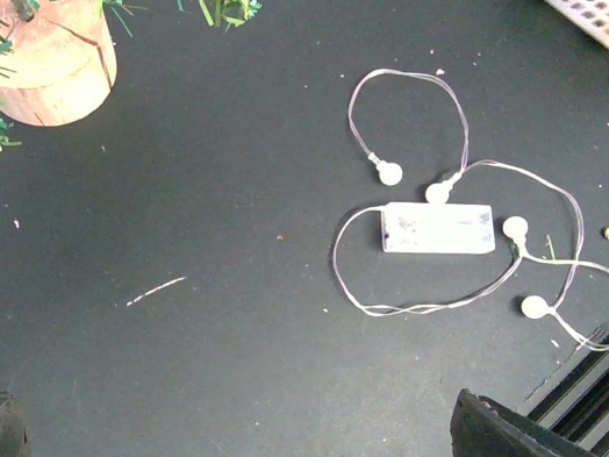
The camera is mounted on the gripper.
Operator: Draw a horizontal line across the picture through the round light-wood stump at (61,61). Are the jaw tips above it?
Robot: no
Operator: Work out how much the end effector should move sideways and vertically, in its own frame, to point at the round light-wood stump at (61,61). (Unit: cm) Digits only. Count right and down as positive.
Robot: (-11, -6)
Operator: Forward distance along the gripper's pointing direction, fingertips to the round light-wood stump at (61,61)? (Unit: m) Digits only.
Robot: 0.22
